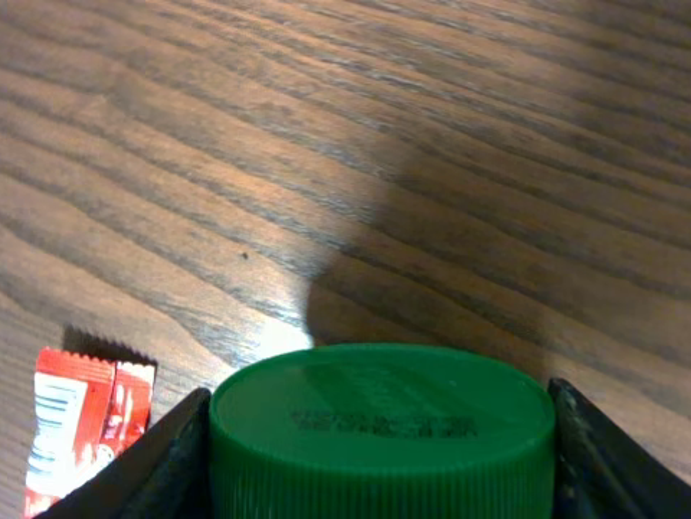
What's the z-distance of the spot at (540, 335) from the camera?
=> 11.9 cm
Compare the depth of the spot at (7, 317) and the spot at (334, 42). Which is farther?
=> The spot at (7, 317)
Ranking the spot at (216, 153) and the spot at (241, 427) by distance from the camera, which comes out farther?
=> The spot at (216, 153)
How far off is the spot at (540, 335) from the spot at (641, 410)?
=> 3.2 cm
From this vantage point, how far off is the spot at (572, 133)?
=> 11.3 cm
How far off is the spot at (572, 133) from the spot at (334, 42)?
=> 6.6 cm
